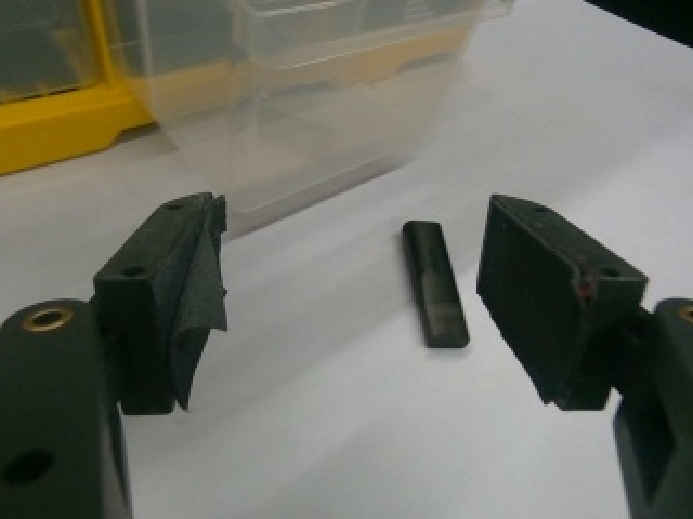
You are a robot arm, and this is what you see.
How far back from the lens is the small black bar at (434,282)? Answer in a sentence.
That's 0.194 m.

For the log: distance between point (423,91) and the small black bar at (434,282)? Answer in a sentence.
My estimate is 0.083 m.

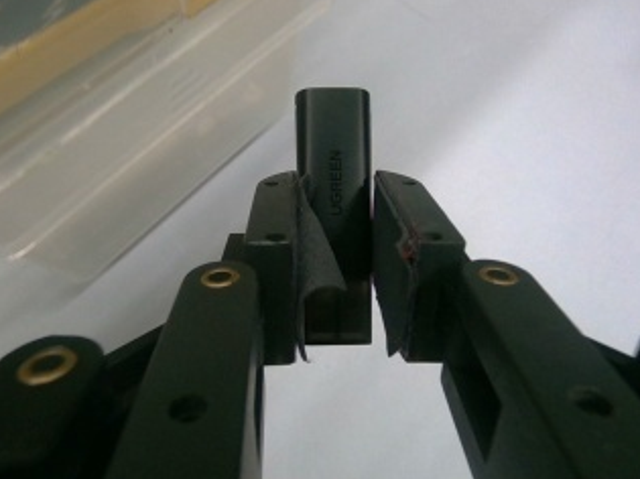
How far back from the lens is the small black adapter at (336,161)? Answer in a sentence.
That's 0.098 m.

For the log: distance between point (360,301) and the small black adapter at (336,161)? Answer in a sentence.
My estimate is 0.031 m.

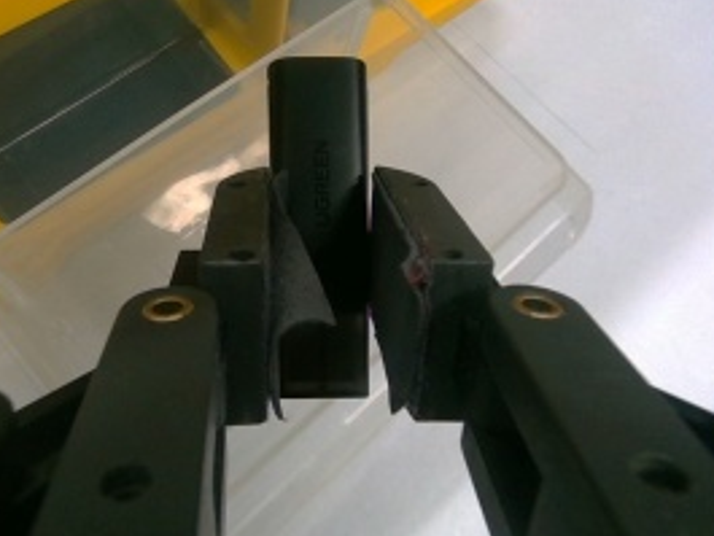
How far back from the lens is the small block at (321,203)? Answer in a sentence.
That's 0.100 m.

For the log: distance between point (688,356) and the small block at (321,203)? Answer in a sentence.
My estimate is 0.209 m.

